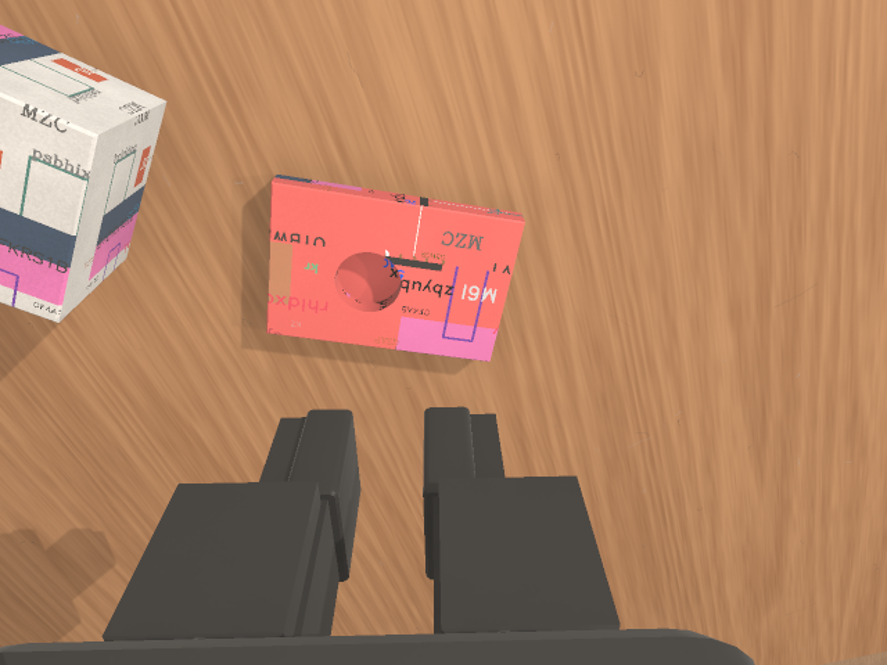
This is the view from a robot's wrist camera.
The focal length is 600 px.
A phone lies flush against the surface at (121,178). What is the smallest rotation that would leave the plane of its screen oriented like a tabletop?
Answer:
around 90 degrees
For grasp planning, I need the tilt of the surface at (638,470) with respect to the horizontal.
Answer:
around 0 degrees
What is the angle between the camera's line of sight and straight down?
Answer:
around 30 degrees
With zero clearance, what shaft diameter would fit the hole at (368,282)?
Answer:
around 2.4 cm
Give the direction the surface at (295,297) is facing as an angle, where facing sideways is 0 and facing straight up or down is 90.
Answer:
around 90 degrees
